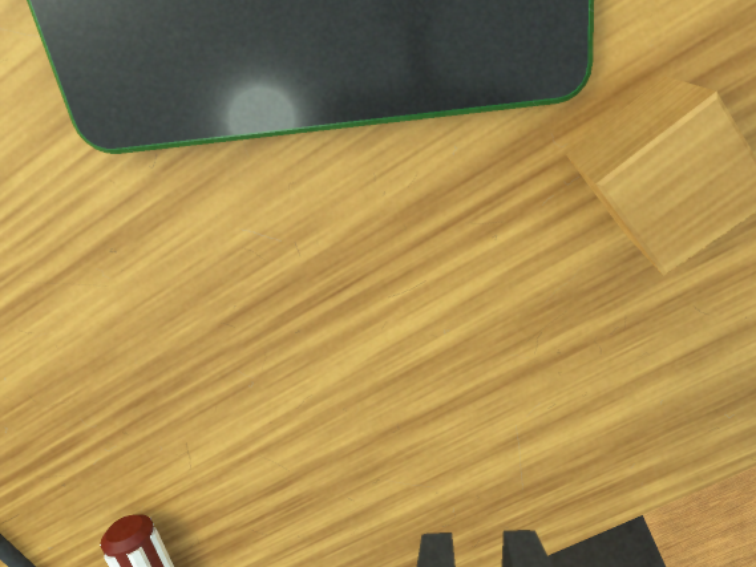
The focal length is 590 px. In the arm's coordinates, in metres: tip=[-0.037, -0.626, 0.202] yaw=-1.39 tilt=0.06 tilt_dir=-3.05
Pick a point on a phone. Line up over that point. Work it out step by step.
Phone: at (303, 53)
Spot straight below the gripper: (443, 281)
Gap right in the picture: about -0.040 m
Gap up in the picture: about 0.075 m
Picture right, in the arm's axes = (cos(yaw), sin(yaw)) = (cos(-1.39), sin(-1.39)) = (0.180, -0.984)
Picture up, in the arm's axes = (-sin(yaw), cos(yaw)) = (0.984, 0.180)
Move = gap right * picture right + gap up * picture up = -0.040 * (0.180, -0.984) + 0.075 * (0.984, 0.180) = (0.067, 0.053) m
Goal = tip + move = (-0.037, -0.626) + (0.067, 0.053) = (0.030, -0.573) m
Distance to move = sqrt(0.067^2 + 0.053^2) = 0.085 m
Lined up before moving (within 0.02 m)? 0.085 >= 0.02, so no
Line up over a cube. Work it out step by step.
Cube: at (674, 171)
Spot straight below the gripper: (443, 281)
Gap right in the picture: about 0.058 m
Gap up in the picture: about 0.047 m
Picture right, in the arm's axes = (cos(yaw), sin(yaw)) = (cos(-1.39), sin(-1.39)) = (0.180, -0.984)
Picture up, in the arm's axes = (-sin(yaw), cos(yaw)) = (0.984, 0.180)
Move = gap right * picture right + gap up * picture up = 0.058 * (0.180, -0.984) + 0.047 * (0.984, 0.180) = (0.057, -0.049) m
Goal = tip + move = (-0.037, -0.626) + (0.057, -0.049) = (0.020, -0.675) m
Distance to move = sqrt(0.057^2 + (-0.049)^2) = 0.075 m
Lined up before moving (within 0.02 m)? 0.075 >= 0.02, so no
